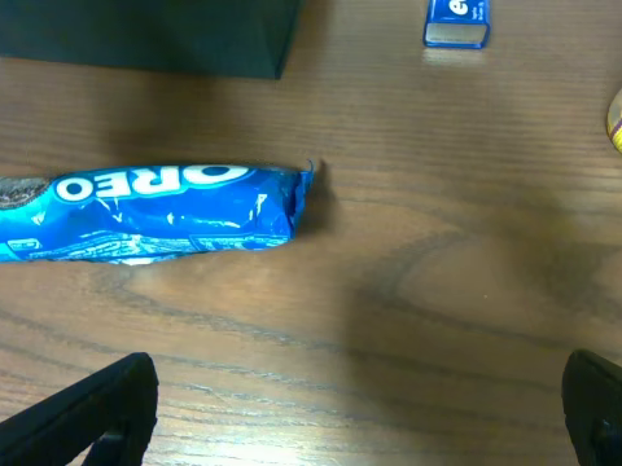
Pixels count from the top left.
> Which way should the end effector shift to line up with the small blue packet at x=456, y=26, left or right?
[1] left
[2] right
2
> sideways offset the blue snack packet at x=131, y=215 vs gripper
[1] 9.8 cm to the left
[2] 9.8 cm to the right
1
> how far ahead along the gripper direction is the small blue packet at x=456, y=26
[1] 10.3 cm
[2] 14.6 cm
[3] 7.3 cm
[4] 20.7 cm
4
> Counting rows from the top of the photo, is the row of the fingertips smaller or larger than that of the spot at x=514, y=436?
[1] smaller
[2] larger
1
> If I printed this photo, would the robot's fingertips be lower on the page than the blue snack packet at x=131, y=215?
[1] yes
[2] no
1
